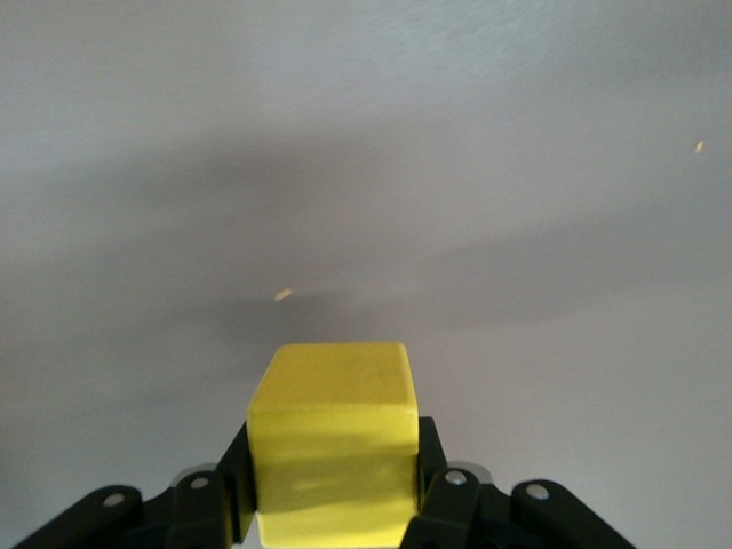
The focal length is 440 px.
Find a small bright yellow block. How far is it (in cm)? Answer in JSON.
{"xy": [334, 416], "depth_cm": 12.3}
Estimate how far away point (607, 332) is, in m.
0.282
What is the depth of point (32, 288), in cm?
26.1
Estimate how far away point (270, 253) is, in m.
0.256
